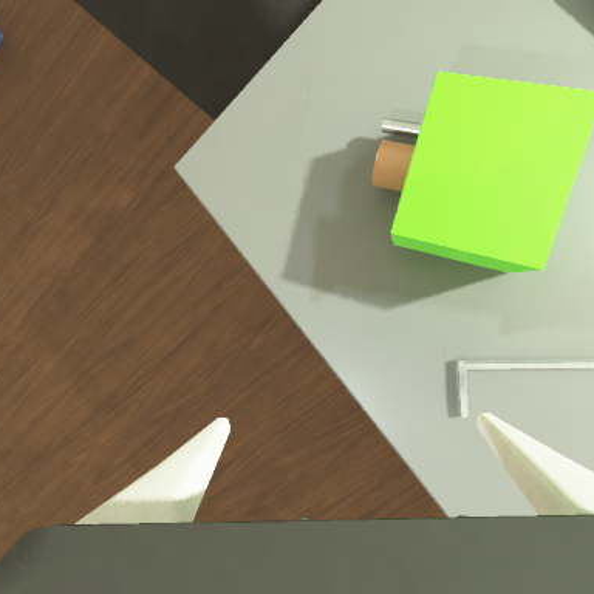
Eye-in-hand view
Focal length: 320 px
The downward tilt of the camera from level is 71°.
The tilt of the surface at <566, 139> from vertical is 90°.
